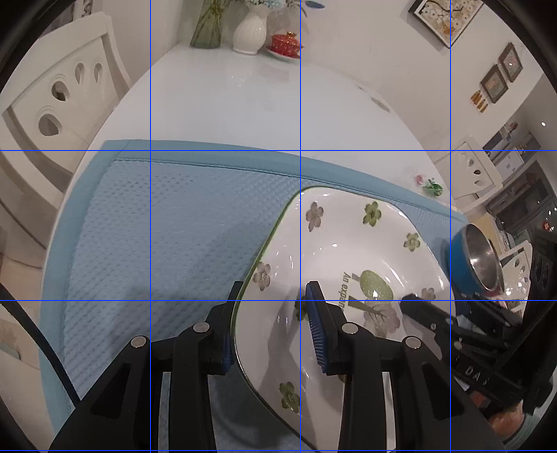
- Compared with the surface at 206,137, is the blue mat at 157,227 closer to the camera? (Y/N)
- Y
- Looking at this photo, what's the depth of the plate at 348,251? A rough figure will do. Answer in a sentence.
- In camera coordinates, the plate at 348,251 has a depth of 0.15 m.
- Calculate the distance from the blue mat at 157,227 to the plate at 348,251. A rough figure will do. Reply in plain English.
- Straight-line distance, the blue mat at 157,227 to the plate at 348,251: 0.14 m.
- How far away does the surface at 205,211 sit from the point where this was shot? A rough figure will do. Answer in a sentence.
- The distance between the lens and the surface at 205,211 is 0.16 m.
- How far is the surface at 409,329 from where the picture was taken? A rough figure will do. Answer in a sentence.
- The z-distance from the camera to the surface at 409,329 is 0.13 m.
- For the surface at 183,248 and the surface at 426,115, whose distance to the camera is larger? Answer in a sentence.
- Of the surface at 183,248 and the surface at 426,115, the camera is farther from the surface at 426,115.
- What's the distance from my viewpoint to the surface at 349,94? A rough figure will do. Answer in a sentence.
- From where the picture was taken, the surface at 349,94 is about 0.50 m away.
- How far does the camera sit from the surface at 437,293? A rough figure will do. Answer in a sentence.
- The camera is separated from the surface at 437,293 by 0.14 m.
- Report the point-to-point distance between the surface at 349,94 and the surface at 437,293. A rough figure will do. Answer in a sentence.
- The distance separating the surface at 349,94 and the surface at 437,293 is roughly 0.58 m.
